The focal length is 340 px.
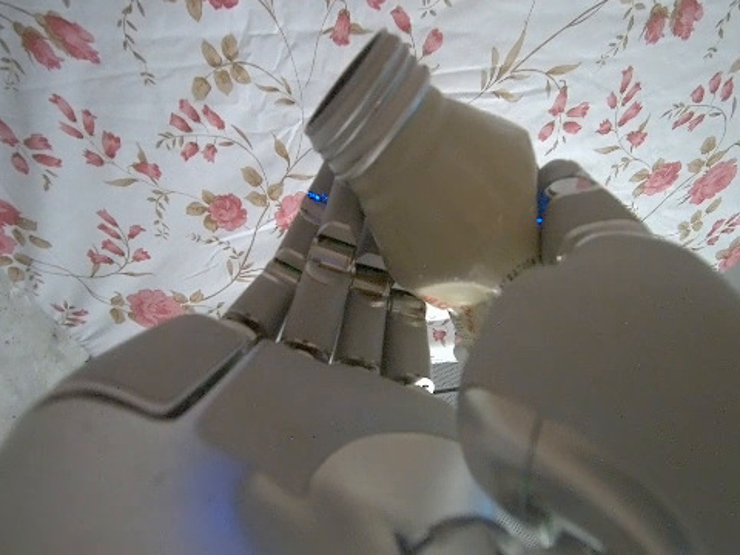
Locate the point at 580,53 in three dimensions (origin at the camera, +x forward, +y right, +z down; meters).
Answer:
(0.370, 0.224, -0.220)

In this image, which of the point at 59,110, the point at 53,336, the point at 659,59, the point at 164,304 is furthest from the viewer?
the point at 53,336

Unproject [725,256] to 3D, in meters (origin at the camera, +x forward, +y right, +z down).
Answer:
(0.608, 0.638, -0.034)

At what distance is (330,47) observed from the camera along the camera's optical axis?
34.1 cm

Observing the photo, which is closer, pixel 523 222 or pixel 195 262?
pixel 523 222

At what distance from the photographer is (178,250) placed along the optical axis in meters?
0.47

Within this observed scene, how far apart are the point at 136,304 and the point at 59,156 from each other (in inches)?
8.55

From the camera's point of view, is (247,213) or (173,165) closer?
(173,165)

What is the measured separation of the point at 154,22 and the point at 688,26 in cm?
53.0

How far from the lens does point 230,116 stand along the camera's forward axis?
1.218ft

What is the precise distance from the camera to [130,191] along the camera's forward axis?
412 mm

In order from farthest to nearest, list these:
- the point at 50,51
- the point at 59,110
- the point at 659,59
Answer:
the point at 659,59 > the point at 59,110 > the point at 50,51

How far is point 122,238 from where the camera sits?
450mm

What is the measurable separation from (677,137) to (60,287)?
856mm

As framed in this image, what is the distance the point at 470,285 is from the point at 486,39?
1.132 ft

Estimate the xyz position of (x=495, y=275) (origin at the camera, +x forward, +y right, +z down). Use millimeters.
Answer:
(100, 37, -1)

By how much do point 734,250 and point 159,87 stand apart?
0.90 meters

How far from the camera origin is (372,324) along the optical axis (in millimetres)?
114

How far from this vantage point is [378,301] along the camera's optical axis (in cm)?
11.9

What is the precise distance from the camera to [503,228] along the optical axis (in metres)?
0.10

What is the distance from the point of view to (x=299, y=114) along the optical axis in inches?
14.86

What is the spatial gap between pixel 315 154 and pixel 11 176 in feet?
1.09
